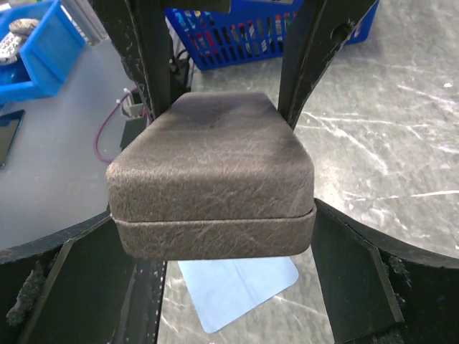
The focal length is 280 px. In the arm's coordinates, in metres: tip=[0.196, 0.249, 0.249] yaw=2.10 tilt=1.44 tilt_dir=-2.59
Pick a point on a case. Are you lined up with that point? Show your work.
Case: pixel (211, 168)
Where the gripper would land, going straight down: (224, 205)
Offset right in the picture: about 0.015 m (measured in the arm's xy plane; from this camera angle, the point appears left of the landing spot)
Offset up in the picture: about -0.020 m (measured in the arm's xy plane; from this camera angle, the point appears above the landing spot)
Picture right, in the arm's axes = (cos(yaw), sin(yaw)) = (cos(2.10), sin(2.10)) = (-0.505, 0.863)
Picture up, in the arm's axes = (-sin(yaw), cos(yaw)) = (-0.863, -0.505)
Move = offset right * picture right + offset up * picture up = 0.015 * (-0.505, 0.863) + (-0.020) * (-0.863, -0.505) = (0.010, 0.023) m
Goal = tip + move = (0.196, 0.249) + (0.010, 0.023) = (0.206, 0.272) m
Length of the move = sqrt(0.010^2 + 0.023^2) = 0.025 m
Lined up (within 0.02 m)? 0.025 >= 0.02, so no
